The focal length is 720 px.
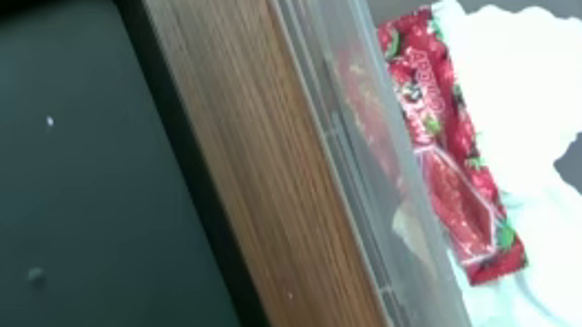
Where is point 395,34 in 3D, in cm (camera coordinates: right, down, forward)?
(5.3, -6.7, 36.7)

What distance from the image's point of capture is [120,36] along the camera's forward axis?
0.359 m

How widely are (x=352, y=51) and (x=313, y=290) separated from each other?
0.430 feet

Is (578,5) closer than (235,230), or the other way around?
(235,230)

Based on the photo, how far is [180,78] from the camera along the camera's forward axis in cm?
36.6

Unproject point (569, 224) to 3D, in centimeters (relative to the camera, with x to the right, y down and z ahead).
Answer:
(14.1, 3.0, 37.5)

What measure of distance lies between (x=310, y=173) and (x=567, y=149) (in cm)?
14.6

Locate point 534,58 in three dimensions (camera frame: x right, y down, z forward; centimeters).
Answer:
(12.8, -5.6, 38.1)

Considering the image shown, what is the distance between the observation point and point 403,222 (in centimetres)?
34.0

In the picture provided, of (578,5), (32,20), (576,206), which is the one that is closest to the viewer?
(32,20)

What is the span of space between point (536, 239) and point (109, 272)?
0.702 ft

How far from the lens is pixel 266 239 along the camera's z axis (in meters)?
0.373

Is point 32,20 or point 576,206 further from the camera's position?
point 576,206

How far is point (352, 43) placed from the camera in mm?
306

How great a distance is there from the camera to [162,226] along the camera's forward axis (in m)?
0.361

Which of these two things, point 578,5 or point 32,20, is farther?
point 578,5

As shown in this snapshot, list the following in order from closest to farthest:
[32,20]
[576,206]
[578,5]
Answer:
[32,20] → [576,206] → [578,5]

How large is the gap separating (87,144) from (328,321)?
0.152 meters

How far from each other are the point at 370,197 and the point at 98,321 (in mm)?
150

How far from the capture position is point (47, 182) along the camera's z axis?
1.150ft

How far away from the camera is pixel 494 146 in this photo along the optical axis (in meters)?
0.360

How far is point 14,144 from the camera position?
34.8 centimetres

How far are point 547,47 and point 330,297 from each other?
0.573 feet
